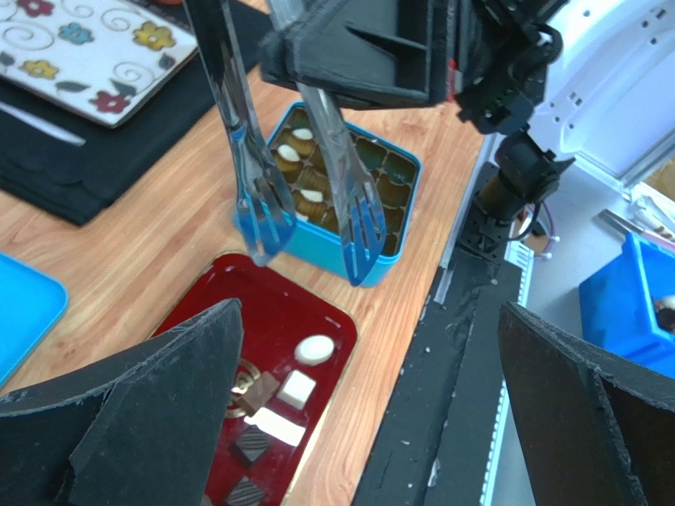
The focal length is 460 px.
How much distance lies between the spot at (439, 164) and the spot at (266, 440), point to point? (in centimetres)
47.5 centimetres
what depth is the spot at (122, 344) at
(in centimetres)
40.6 centimetres
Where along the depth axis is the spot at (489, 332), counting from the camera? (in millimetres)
538 millimetres
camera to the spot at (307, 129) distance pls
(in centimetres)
57.5 centimetres
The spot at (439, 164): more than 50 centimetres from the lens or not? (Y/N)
Y
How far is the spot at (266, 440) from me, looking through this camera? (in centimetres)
38.2 centimetres
